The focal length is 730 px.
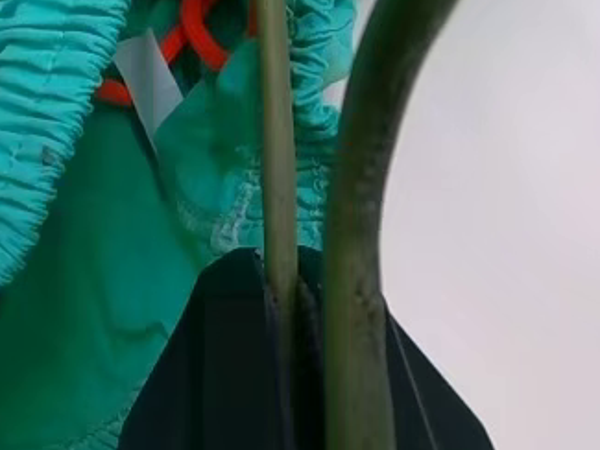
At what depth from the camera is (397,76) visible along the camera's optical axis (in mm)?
58

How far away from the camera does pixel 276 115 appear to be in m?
0.083

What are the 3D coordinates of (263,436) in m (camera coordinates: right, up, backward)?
(-0.003, -0.018, -0.063)

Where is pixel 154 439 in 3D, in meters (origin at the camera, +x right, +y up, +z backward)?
(-0.013, -0.019, -0.064)

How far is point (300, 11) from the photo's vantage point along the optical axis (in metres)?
0.104

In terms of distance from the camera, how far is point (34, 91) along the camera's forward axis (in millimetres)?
80

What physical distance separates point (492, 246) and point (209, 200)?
116 millimetres

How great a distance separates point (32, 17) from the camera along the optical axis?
0.270ft

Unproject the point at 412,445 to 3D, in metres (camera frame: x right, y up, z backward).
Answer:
(0.010, -0.019, -0.066)

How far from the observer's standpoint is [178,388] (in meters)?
0.068

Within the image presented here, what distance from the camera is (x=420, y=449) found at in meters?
0.066

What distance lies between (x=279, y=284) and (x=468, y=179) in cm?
14.7

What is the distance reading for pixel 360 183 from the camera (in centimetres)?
6.3

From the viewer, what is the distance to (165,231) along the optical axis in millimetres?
129

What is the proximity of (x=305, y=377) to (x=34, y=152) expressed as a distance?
3.9 centimetres
